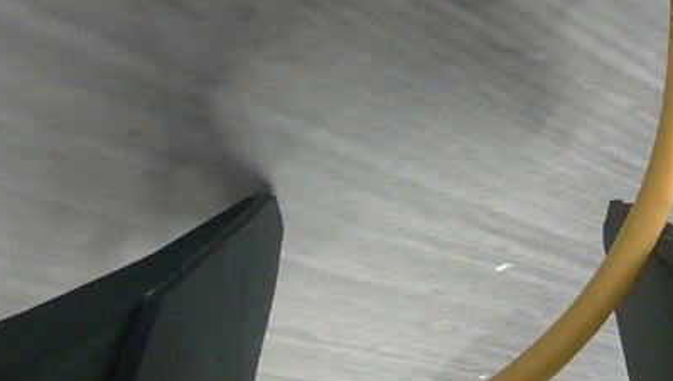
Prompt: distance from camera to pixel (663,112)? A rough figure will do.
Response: Estimated at 11 centimetres.

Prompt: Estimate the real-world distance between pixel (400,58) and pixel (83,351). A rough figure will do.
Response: Around 8 centimetres, point to point.

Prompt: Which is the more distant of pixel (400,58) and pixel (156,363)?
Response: Pixel (400,58), it's more distant.

